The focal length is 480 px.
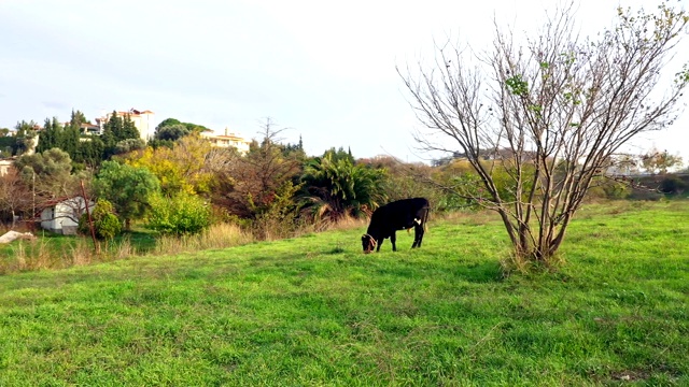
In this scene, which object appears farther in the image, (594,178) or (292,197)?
(292,197)

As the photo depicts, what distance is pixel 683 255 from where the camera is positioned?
804cm

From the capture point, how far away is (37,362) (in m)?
4.34

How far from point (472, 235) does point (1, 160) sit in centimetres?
4719

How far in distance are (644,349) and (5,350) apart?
19.3ft

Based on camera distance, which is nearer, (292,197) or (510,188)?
(510,188)

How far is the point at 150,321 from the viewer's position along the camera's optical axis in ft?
17.7

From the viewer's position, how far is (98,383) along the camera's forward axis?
394 centimetres

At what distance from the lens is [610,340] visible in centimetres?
450

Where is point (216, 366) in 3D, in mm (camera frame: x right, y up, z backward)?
(-1115, -1510, -4234)

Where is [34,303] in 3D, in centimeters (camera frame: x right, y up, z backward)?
(-417, -149, -653)

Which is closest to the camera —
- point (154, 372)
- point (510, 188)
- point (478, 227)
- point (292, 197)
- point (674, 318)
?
point (154, 372)

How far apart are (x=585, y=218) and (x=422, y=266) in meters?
9.75

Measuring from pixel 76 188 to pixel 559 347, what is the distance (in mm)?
29039

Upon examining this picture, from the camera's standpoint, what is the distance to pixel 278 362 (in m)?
4.24

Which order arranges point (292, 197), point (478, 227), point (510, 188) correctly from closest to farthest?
point (510, 188), point (478, 227), point (292, 197)

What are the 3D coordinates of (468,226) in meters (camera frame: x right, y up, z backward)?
(4.01, -1.06, -15.62)

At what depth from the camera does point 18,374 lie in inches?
161

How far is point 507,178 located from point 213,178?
43.0ft

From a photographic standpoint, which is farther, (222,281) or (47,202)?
(47,202)

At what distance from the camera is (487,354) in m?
4.27

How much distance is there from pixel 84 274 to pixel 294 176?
12171mm

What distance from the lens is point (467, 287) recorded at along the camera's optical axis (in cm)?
674
